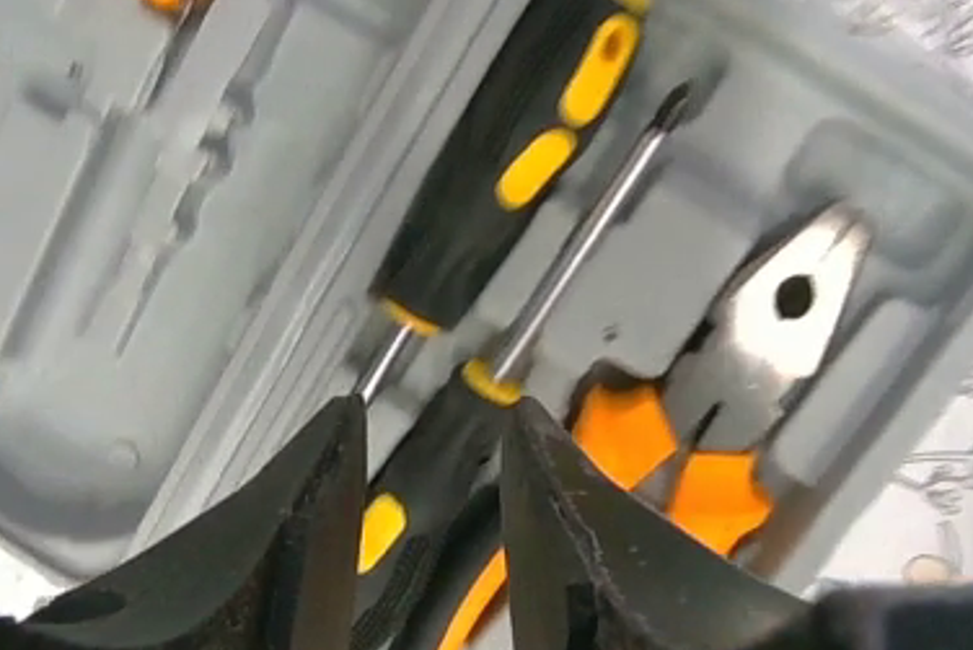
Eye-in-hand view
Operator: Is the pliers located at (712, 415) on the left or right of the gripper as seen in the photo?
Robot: right
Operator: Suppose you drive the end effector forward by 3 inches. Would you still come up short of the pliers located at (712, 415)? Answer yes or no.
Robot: no
